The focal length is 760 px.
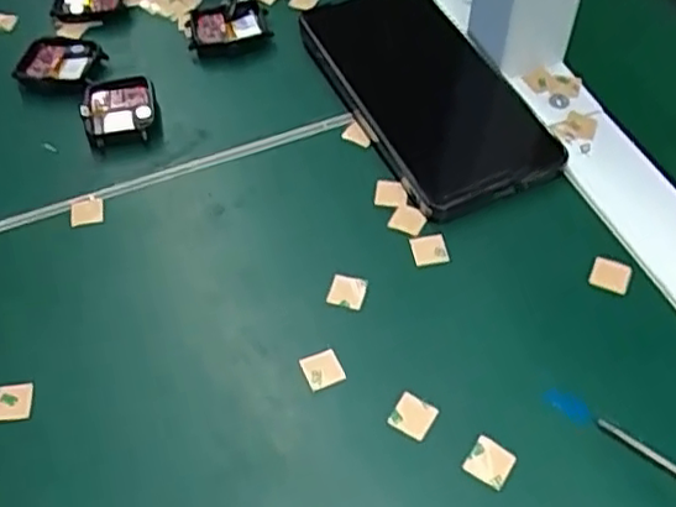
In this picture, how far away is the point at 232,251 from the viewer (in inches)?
13.71

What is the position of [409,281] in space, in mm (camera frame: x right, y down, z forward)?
(32, 13, 344)

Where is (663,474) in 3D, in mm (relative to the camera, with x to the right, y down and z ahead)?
(121, 82, 287)

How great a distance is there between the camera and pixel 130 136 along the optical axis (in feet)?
1.296

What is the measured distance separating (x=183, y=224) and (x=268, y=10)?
17.1 centimetres

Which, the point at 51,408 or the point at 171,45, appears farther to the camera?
the point at 171,45

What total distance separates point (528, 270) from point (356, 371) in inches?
3.63

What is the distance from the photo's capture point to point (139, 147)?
1.292 ft

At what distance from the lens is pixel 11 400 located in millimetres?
311

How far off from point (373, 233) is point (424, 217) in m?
0.025

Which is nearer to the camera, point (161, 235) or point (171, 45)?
point (161, 235)

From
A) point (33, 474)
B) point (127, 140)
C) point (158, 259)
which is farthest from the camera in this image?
point (127, 140)

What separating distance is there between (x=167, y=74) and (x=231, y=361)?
0.656 ft

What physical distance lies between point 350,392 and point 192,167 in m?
0.150

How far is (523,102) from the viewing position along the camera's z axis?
39.9 centimetres

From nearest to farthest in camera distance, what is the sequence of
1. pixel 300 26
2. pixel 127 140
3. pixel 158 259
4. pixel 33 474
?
pixel 33 474 → pixel 158 259 → pixel 127 140 → pixel 300 26

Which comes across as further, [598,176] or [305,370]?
[598,176]

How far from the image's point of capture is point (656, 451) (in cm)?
29.1

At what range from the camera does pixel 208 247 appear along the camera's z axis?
0.348 m

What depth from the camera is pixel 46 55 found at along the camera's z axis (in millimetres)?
430

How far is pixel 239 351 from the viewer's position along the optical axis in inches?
12.58

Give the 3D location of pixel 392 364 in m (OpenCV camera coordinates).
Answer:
(0.023, 0.046, 0.319)

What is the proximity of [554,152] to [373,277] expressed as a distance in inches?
4.39
